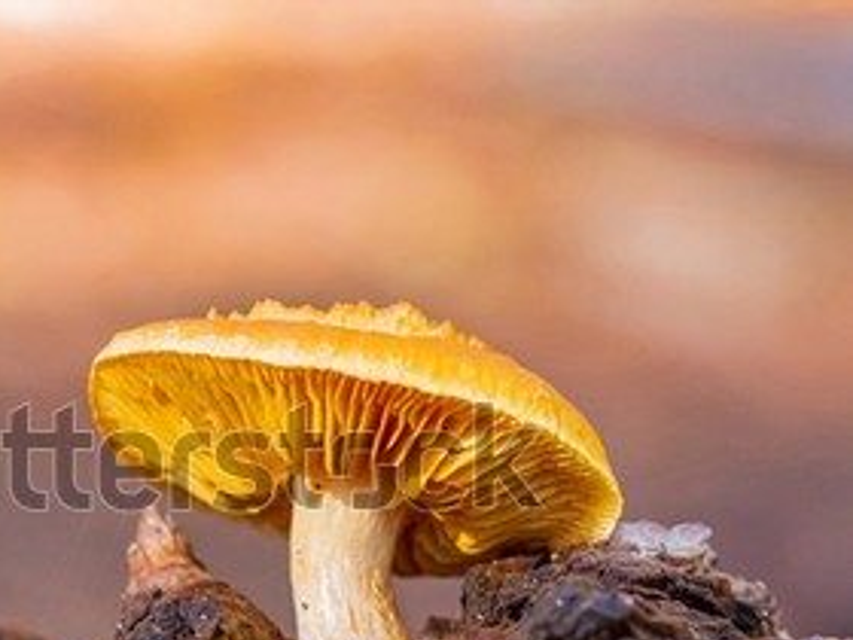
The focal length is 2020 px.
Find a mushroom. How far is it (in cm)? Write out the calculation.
Location: (357, 461)
Edge pixels: (95, 370), (607, 534)
Size in pixels = √((607 − 95)² + (534 − 370)²) = 538 px
True size ≈ 4.0 cm
Distance = focal length × true size / size in pixels = 2020 × 4.0 / 538 = 15.0 cm
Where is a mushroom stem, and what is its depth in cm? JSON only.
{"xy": [348, 601], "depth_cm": 15.3}
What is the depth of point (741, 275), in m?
0.186
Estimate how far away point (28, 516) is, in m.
0.197
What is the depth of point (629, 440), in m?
0.189
